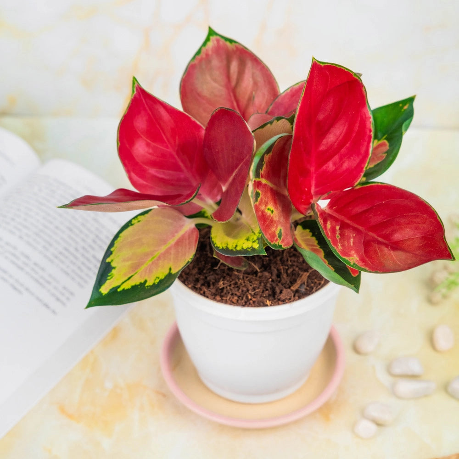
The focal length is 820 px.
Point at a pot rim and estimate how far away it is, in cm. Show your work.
Location: (259, 310)
Edge pixels: (172, 293), (336, 294)
Size in the image = sqrt((336 - 172)^2 + (294 - 293)^2) = 164 px
Physical size ≈ 11.1 cm
Distance = focal length * physical size / size in the image = 820 * 11.1 / 164 = 55.5 cm
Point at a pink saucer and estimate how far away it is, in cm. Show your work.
Location: (251, 412)
Edge pixels: (167, 383), (334, 389)
Size in the image = sqrt((334 - 167)^2 + (389 - 383)^2) = 167 px
Physical size ≈ 13.4 cm
Distance = focal length * physical size / size in the image = 820 * 13.4 / 167 = 65.8 cm
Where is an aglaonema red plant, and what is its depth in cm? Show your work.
Location: (260, 177)
Edge pixels: (67, 204), (425, 202)
Size in the image = sqrt((425 - 67)^2 + (204 - 202)^2) = 358 px
Physical size ≈ 22.7 cm
Distance = focal length * physical size / size in the image = 820 * 22.7 / 358 = 52.0 cm
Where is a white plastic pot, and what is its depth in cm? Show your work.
Location: (253, 342)
Edge pixels: (184, 342), (325, 341)
Size in the image = sqrt((325 - 184)^2 + (342 - 341)^2) = 141 px
Physical size ≈ 10.0 cm
Distance = focal length * physical size / size in the image = 820 * 10.0 / 141 = 58.2 cm
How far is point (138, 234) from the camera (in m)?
0.544
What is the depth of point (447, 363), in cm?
70.1
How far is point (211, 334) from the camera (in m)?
0.580
